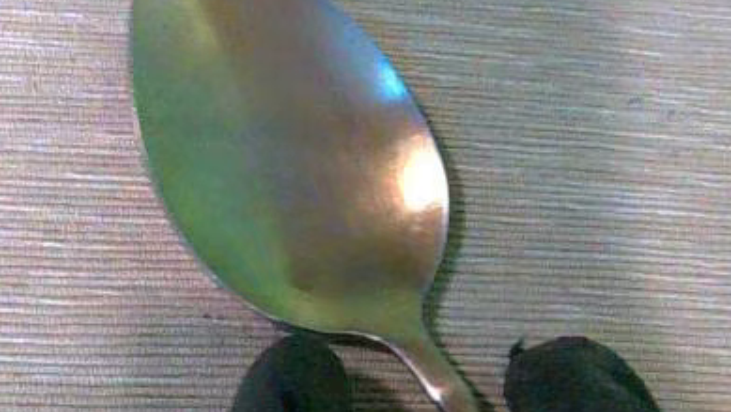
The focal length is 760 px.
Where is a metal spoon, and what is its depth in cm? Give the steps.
Position in the image: (290, 147)
Edges: (243, 298), (439, 145)
Size in pixels = sqrt((439 - 243)^2 + (298 - 145)^2) = 249 px
Actual size: about 3.7 cm
Depth = focal length * actual size / size in pixels = 760 * 3.7 / 249 = 11.3 cm
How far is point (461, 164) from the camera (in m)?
0.119
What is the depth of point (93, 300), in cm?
10.6
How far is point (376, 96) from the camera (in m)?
0.114
